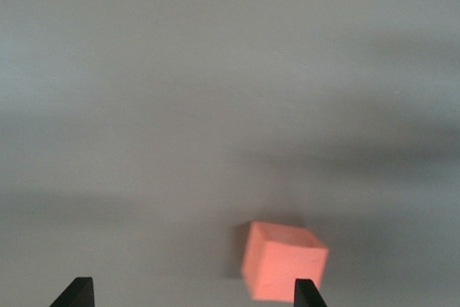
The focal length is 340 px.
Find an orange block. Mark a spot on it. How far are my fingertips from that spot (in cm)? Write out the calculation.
Where the fingertips would meet: at (193, 298), depth ≈ 16.4 cm
Orange block: at (283, 253), depth ≈ 31.6 cm
Forward = object depth − fingertip depth = 31.6 − 16.4 = 15.2 cm
Right of the fingertips ≈ 7.4 cm
Down from the fingertips ≈ 1.6 cm
Total distance = √(forward² + right² + down²) = √(15.2² + 7.4² + 1.6²) = 17.0 cm
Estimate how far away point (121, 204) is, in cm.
35.2
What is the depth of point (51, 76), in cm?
32.5
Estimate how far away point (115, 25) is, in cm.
32.3
